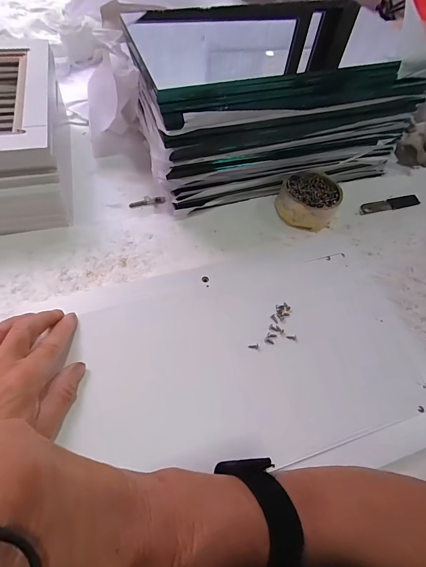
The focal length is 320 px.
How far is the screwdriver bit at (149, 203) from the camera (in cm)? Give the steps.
Endpoints: (129, 205), (165, 199)
True size ≈ 5.6 cm
Size in pixels = √((165 − 129)² + (205 − 199)²) = 36 px
Distance = focal length × true size / size in pixels = 320 × 5.6 / 36 = 49.8 cm
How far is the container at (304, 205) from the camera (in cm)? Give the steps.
Endpoints: (274, 200), (342, 200)
True size ≈ 9.8 cm
Size in pixels = 342 − 274 = 68 px
Distance = focal length × true size / size in pixels = 320 × 9.8 / 68 = 46.1 cm
